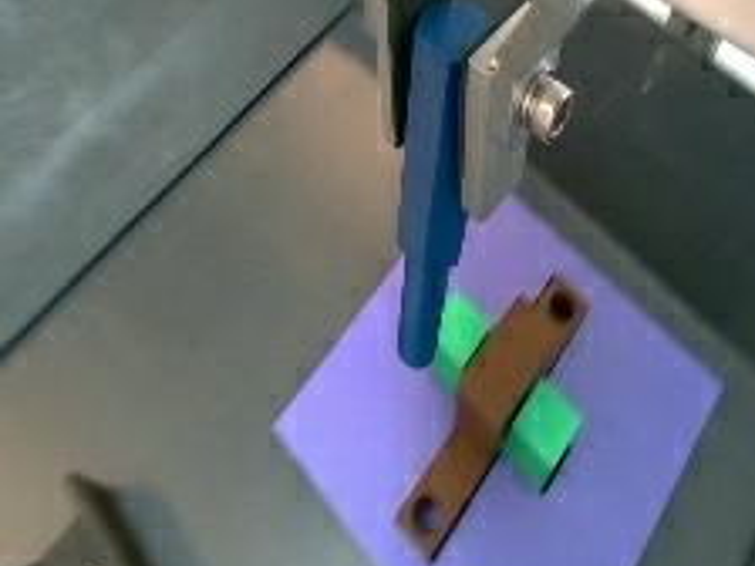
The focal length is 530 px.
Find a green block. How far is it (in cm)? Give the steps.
Pixel: (547, 426)
Endpoints: (520, 471), (564, 395)
Size in pixels = sqrt((564 - 520)^2 + (471 - 395)^2) = 88 px
Actual size ≈ 5.3 cm
Distance from the camera = focal length * actual size / size in pixels = 530 * 5.3 / 88 = 31.9 cm
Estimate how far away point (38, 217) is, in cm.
46.5
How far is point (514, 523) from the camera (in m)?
0.35
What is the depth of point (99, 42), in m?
0.48
